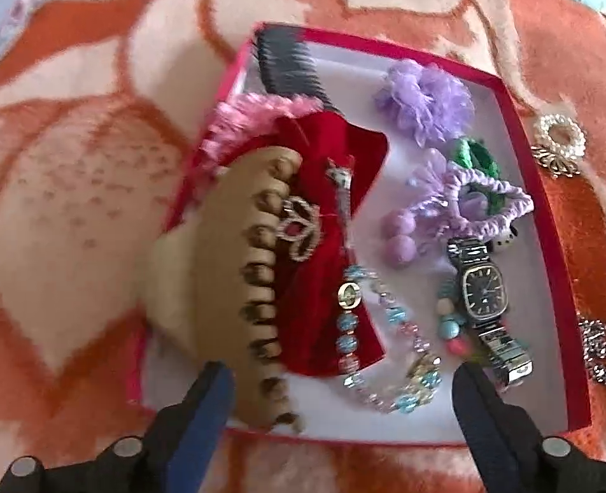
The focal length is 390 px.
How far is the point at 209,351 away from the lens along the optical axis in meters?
0.145

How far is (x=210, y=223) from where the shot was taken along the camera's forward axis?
0.511 feet

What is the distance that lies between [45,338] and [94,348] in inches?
1.17

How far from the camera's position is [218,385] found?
0.351 feet

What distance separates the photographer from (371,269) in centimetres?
20.0

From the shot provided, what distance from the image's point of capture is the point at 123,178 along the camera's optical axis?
21.8cm

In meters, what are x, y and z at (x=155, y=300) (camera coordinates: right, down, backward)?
(-0.057, 0.020, -0.143)

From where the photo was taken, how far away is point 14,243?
187mm

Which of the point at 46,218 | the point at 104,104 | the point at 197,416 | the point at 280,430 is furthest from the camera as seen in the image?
the point at 104,104

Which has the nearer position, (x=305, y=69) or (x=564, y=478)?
(x=564, y=478)

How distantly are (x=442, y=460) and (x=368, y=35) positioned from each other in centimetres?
34.6

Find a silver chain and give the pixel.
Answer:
(605, 351)

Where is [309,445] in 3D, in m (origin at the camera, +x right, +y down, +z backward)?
(0.001, 0.083, -0.150)

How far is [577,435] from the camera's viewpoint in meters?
0.163

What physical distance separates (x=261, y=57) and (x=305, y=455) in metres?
0.256

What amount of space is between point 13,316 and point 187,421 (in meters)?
0.146

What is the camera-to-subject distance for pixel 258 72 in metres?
0.264

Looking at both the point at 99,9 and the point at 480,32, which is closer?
the point at 99,9
